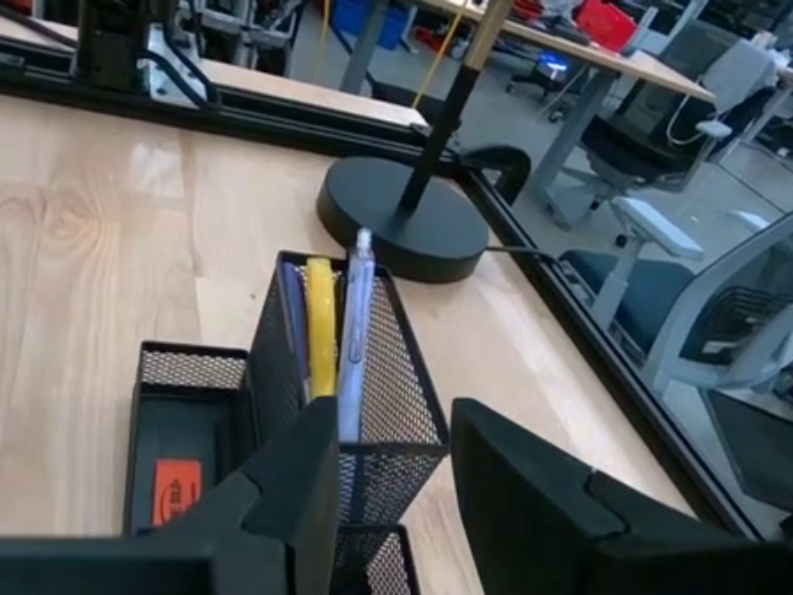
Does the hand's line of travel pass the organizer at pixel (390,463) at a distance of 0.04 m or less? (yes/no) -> no
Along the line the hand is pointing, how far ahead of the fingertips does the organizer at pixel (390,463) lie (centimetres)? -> 6.8
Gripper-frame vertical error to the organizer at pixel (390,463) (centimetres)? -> down: 5.8
